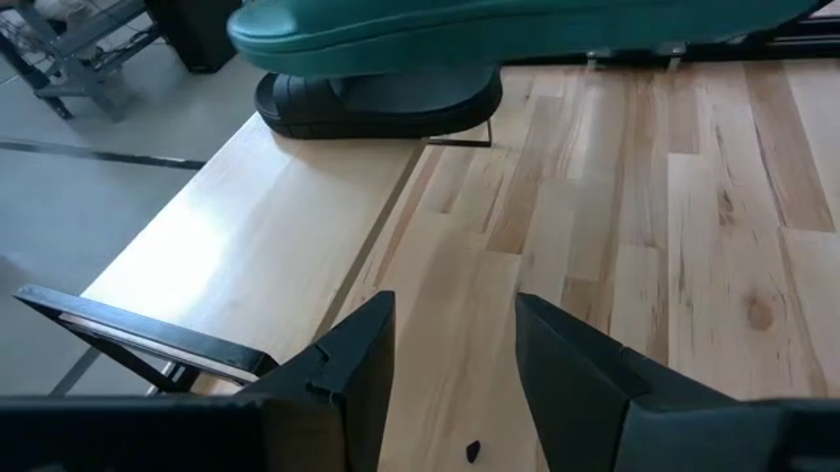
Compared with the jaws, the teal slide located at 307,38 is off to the left.
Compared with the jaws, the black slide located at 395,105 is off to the left.
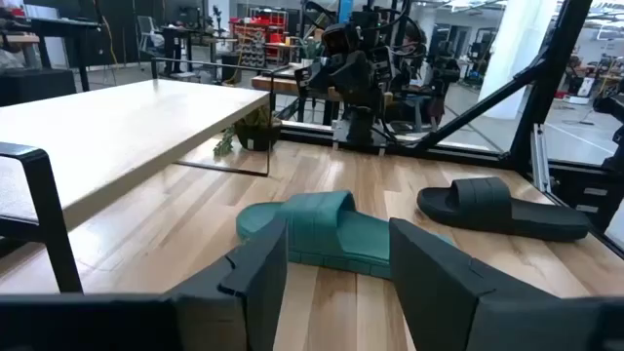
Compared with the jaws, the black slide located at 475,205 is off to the right.
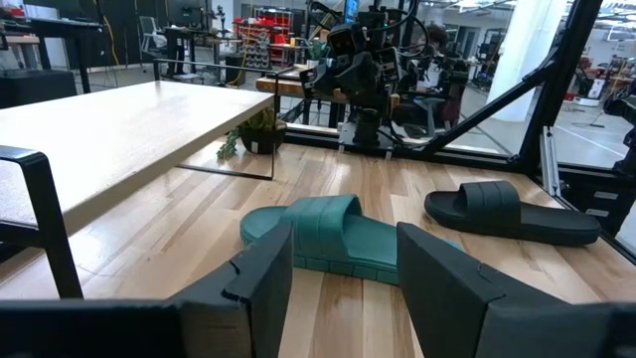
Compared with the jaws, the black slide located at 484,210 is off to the right.
